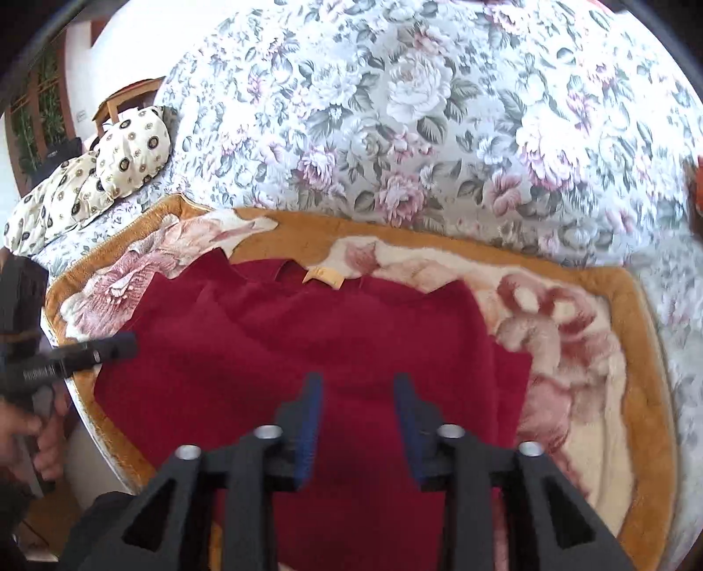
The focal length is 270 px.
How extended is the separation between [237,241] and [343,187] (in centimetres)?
20.7

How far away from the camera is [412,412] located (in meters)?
0.088

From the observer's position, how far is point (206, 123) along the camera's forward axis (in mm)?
484

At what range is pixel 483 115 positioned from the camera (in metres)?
0.288

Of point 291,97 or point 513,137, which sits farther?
point 291,97

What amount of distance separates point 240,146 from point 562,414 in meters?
0.700

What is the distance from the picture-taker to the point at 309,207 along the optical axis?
0.478m

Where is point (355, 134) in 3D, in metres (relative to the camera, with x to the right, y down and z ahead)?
(0.002, -0.292, 0.382)

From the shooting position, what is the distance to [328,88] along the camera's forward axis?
1.180 feet

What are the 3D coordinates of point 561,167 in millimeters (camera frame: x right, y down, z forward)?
(299, -204, 262)

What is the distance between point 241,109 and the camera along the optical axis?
17.18 inches

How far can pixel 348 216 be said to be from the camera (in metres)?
0.454

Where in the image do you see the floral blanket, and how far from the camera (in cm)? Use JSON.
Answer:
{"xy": [571, 333], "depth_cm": 24.0}

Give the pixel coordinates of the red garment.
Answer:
(307, 351)

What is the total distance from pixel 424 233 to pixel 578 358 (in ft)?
0.964

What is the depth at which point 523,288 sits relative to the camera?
0.303m

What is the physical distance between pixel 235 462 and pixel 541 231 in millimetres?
429

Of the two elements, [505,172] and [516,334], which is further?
[505,172]

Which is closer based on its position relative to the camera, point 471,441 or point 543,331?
point 471,441
